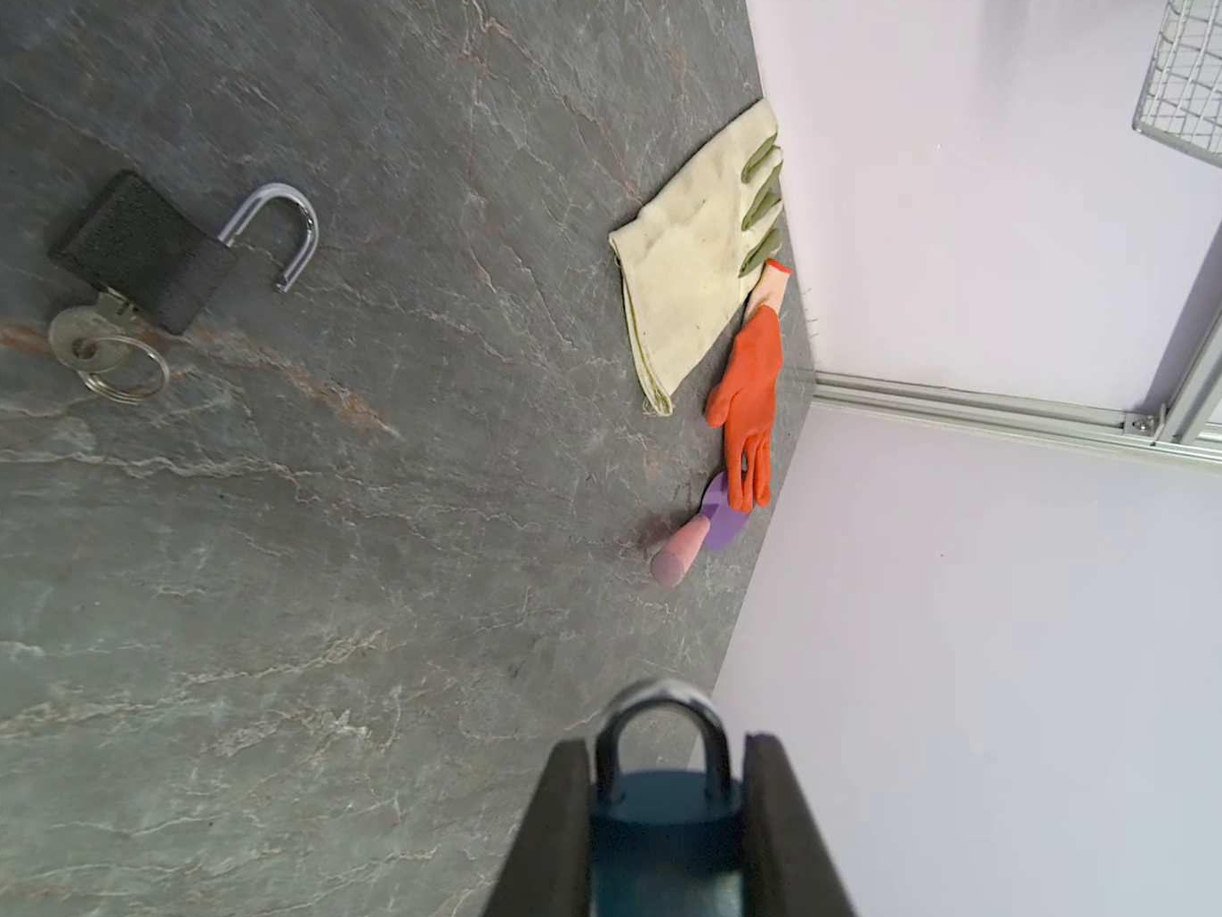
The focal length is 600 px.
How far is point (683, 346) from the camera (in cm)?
44.1
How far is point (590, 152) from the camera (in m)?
0.329
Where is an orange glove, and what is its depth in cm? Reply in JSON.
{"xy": [745, 396], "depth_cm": 54.4}
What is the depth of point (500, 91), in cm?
27.0
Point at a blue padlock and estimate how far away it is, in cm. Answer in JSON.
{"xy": [668, 815], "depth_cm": 7.4}
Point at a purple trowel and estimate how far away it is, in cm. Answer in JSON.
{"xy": [704, 530], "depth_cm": 50.6}
